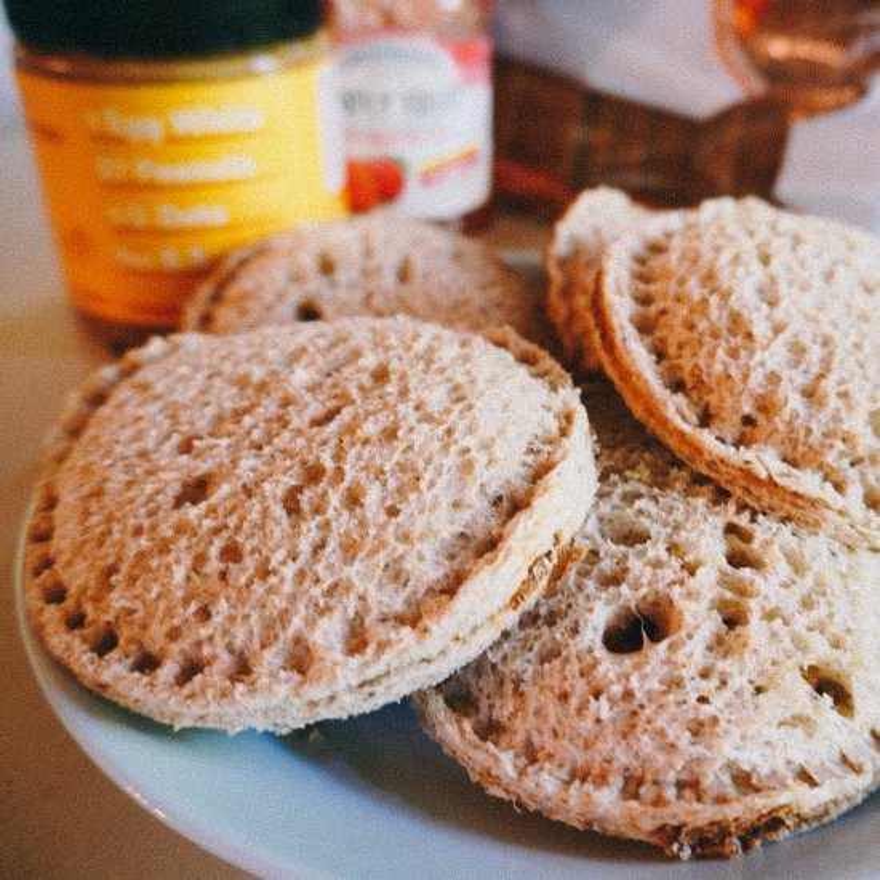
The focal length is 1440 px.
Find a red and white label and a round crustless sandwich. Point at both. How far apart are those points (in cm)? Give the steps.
Red and white label: at (416, 122), depth ≈ 38.6 cm
Round crustless sandwich: at (300, 516), depth ≈ 22.6 cm
Difference in the image plane ≈ 9.8 cm
Depth difference = 38.6 − 22.6 = 16.0 cm
Distance = √(difference in the image plane² + depth difference²) = √(9.8² + 16.0²) = 18.8 cm
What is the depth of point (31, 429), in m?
0.365
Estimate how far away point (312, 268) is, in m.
0.318
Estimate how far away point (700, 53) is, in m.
0.415
